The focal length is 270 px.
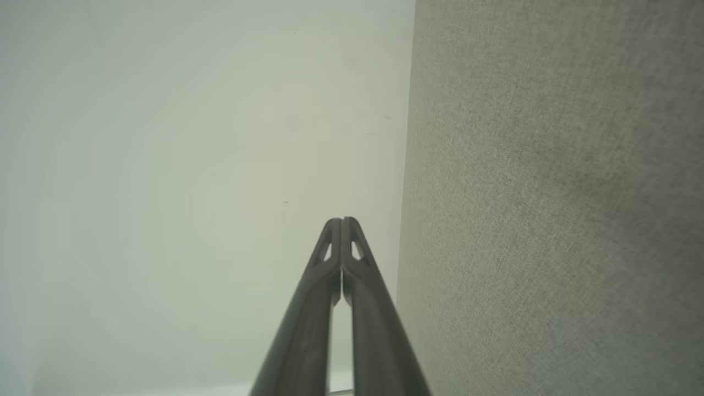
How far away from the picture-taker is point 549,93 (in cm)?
13.3

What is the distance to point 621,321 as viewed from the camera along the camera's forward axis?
10.6 centimetres

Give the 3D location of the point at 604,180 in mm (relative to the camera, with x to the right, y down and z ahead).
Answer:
(105, -16, 110)

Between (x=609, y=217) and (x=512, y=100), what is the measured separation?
0.089 m

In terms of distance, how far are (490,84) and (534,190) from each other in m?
0.084

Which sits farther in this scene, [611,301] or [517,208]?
[517,208]

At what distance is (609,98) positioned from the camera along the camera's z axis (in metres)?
0.105

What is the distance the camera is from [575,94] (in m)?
0.120

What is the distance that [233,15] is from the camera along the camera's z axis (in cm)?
36.5

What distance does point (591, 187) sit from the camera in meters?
0.116

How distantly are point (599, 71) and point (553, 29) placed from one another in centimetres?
3.8

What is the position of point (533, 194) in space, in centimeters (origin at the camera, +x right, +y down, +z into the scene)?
(10.1, -1.4, 14.9)

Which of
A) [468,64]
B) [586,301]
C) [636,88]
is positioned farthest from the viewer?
[468,64]

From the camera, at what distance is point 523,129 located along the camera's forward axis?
154 millimetres

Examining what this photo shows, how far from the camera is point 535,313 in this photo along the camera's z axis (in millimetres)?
152

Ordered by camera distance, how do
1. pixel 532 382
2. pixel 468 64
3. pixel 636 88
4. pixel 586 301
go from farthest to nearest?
pixel 468 64, pixel 532 382, pixel 586 301, pixel 636 88

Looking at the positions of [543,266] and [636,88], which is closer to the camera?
[636,88]

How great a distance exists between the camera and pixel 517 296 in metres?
0.167

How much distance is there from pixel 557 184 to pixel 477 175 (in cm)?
7.4

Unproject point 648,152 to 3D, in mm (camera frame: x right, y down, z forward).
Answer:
(107, -24, 93)

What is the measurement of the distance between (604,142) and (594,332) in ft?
0.275

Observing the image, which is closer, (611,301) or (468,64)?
(611,301)

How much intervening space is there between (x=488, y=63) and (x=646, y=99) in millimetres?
112
